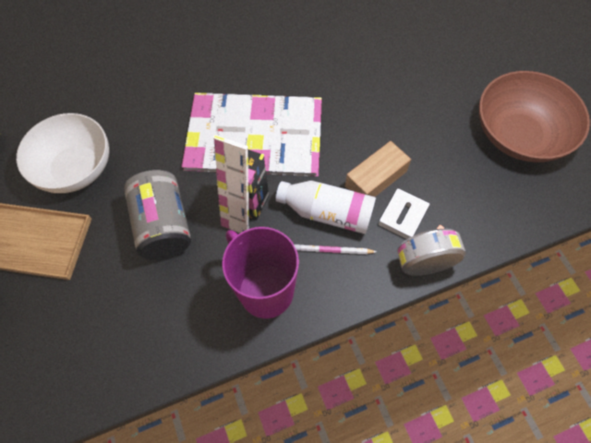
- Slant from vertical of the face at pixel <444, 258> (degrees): 0
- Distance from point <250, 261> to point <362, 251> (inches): 6
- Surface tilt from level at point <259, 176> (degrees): 90
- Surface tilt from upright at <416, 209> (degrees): 89
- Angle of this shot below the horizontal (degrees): 65
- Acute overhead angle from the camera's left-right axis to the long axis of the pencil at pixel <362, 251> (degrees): 4
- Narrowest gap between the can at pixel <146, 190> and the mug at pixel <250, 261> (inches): 2
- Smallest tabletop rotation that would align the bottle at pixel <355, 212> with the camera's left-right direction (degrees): 17
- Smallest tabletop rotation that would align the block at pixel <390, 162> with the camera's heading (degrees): 51
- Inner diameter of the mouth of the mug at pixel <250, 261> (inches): 3
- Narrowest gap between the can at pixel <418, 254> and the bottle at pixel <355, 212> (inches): 2
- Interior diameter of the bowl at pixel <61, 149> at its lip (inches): 5
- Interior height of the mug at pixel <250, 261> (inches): 4
